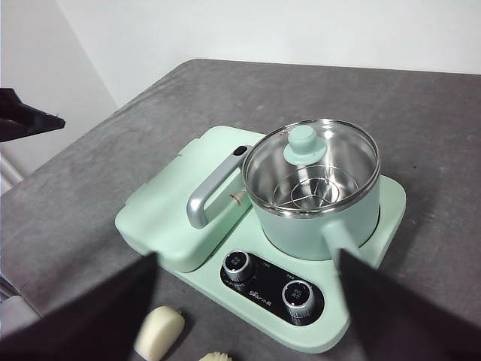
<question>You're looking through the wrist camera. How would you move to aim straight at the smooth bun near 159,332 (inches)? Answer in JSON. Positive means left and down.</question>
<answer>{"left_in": 4.1, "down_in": 9.7}</answer>
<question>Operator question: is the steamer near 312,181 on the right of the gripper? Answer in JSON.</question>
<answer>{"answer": true}</answer>
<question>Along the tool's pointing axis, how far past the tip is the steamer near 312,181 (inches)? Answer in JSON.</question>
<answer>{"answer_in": 11.0}</answer>
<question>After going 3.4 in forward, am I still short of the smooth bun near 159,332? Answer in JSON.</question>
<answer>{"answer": true}</answer>
